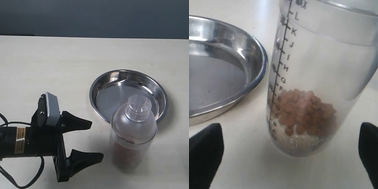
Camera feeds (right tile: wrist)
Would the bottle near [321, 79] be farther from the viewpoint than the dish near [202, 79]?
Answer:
No
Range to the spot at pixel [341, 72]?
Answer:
Roughly 13 cm
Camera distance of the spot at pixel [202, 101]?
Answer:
Roughly 24 cm
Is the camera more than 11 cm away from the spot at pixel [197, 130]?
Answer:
Yes
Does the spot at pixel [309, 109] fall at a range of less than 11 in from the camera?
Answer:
Yes
